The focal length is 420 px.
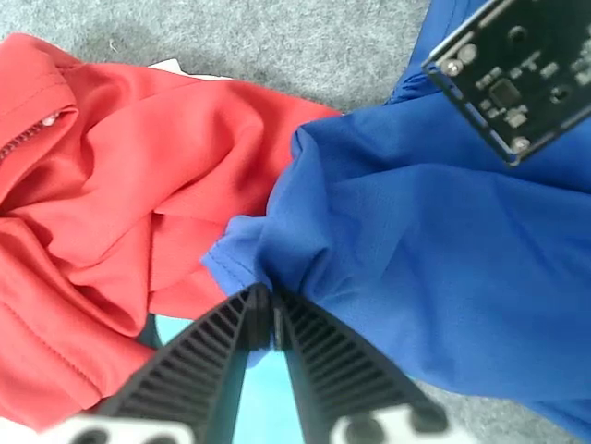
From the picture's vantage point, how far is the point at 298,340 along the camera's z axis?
10.4 centimetres

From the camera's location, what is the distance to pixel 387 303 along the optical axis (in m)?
0.16

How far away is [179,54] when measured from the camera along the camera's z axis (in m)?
0.24

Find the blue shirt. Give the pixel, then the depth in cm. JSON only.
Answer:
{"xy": [416, 240], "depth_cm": 16.5}

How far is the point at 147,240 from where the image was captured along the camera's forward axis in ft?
0.53

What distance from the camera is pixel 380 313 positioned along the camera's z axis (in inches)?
6.42

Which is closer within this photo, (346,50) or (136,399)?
(136,399)

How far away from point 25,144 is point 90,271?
2.15 inches

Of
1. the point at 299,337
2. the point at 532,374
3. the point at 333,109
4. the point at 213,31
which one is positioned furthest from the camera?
the point at 213,31

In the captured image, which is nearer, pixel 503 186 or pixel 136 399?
pixel 136 399

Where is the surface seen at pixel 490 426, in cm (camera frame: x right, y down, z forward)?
(9.0, 9.3, 19.1)

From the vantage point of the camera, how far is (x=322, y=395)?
3.38 inches

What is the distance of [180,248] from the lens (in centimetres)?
16.4

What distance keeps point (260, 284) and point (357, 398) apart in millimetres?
52

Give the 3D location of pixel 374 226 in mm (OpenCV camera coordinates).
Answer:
(31, 1, 162)

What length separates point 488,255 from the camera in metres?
0.16

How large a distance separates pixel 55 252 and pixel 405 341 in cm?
14.0

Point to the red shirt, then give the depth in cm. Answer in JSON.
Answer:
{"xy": [119, 186], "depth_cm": 15.9}

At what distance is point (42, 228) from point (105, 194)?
1.19 inches
